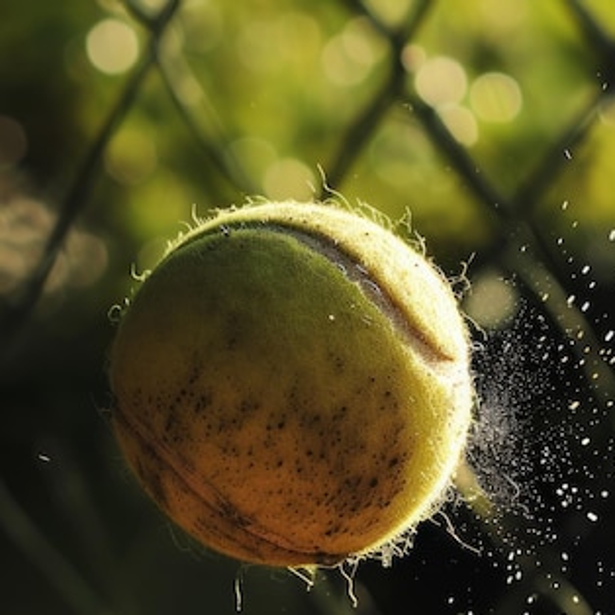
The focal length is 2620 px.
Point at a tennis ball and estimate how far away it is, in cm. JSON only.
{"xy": [294, 382], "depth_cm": 46.0}
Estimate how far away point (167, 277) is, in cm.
46.9
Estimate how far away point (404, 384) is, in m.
0.48
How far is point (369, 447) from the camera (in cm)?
46.6
